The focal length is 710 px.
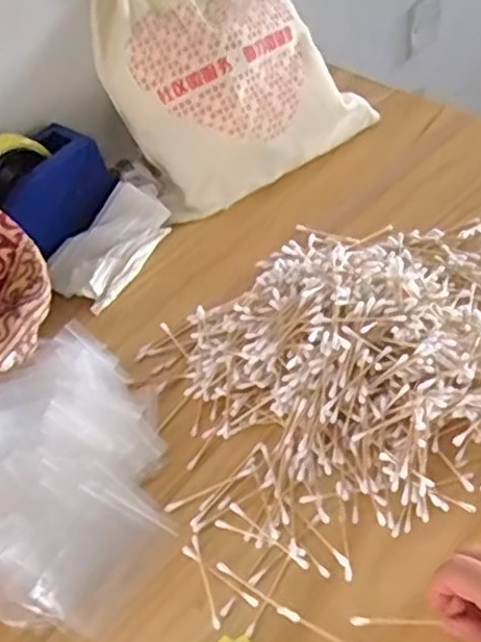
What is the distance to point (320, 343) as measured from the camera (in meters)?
0.57

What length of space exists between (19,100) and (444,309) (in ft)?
1.75

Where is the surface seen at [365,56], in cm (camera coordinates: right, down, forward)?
(29.6, -62.0, 168.3)

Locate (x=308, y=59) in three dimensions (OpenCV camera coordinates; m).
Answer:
(0.074, -0.281, 0.776)

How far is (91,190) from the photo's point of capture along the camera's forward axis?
29.55 inches

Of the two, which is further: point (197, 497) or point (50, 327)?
point (50, 327)

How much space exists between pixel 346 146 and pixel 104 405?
0.42m

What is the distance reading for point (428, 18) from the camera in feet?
3.71

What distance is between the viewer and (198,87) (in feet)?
2.40

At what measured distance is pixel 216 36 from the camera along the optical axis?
0.72 m

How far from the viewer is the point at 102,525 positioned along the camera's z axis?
544 mm

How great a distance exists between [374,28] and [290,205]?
102.2cm

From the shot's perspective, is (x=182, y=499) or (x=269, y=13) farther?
(x=269, y=13)

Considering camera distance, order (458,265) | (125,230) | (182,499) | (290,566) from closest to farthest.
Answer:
1. (290,566)
2. (182,499)
3. (458,265)
4. (125,230)

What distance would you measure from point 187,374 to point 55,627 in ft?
0.75

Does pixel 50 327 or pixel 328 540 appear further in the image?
pixel 50 327

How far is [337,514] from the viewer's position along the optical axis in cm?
52.8

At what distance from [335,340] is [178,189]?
12.24 inches

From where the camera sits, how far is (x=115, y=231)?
75.2 centimetres

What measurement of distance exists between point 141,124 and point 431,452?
463 mm

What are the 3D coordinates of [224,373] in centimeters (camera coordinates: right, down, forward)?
(-1.3, 4.5, 61.3)

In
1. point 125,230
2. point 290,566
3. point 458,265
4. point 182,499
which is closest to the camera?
point 290,566

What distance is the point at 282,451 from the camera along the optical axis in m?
0.56
